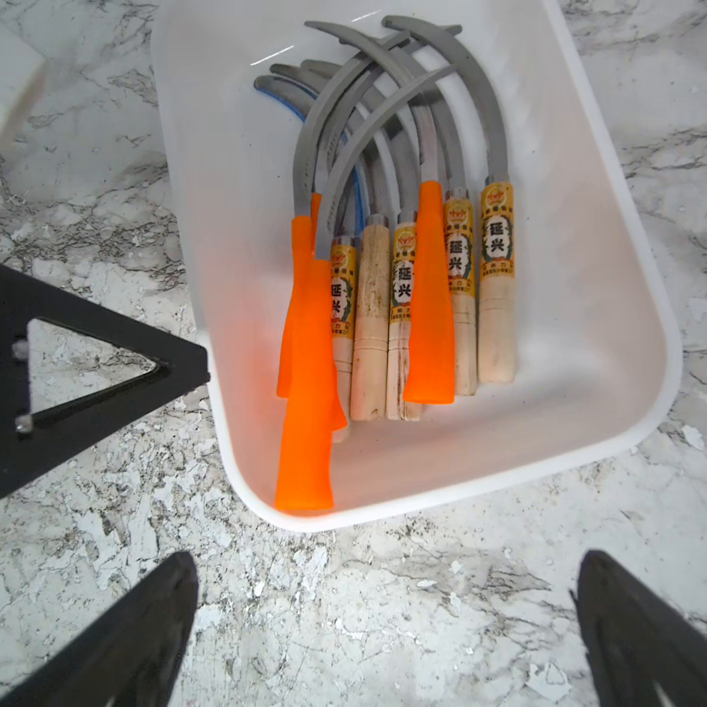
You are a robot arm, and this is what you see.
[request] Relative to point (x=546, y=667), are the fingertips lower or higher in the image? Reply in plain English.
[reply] The fingertips are higher in the image.
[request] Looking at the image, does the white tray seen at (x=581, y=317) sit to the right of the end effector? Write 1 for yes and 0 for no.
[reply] 1
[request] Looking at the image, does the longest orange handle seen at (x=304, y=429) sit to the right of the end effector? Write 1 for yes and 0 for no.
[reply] 0
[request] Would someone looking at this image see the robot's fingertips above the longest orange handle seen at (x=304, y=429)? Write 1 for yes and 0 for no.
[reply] 0.
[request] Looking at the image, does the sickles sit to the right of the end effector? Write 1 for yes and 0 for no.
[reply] 1
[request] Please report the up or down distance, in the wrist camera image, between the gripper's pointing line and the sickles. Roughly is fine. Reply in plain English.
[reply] Measured in the wrist cam image, the sickles's vertical distance from the end effector's aim line is 3 mm up.
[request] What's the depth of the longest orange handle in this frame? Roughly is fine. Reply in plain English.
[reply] The longest orange handle sits 234 mm from the camera.
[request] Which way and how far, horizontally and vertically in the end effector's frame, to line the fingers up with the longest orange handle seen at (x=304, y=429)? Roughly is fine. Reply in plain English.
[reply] The sideways and vertical offset from the gripper's axis to the longest orange handle seen at (x=304, y=429) is 44 mm left and 56 mm down.
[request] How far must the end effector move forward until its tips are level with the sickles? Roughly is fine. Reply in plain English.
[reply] The fingertips would draw even with the sickles after a forward move of 197 mm.
